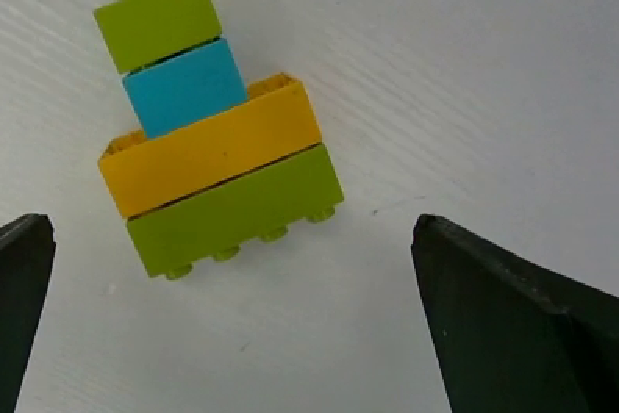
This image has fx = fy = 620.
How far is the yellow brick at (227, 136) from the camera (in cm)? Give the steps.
Real size ≈ 6.2 cm
Opposite edges: (108, 184), (308, 105)
Apparent size = √((308 - 108)² + (184 - 105)²) = 215 px
Distance = focal length × real size / apparent size = 620 × 6.2 / 215 = 17.9 cm
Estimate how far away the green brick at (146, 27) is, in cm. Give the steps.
Real size ≈ 3.1 cm
Opposite edges: (107, 43), (210, 2)
Apparent size = √((210 - 107)² + (43 - 2)²) = 111 px
Distance = focal length × real size / apparent size = 620 × 3.1 / 111 = 17.3 cm
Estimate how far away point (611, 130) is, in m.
0.218
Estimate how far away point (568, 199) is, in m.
0.223
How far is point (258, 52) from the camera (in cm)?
20.4
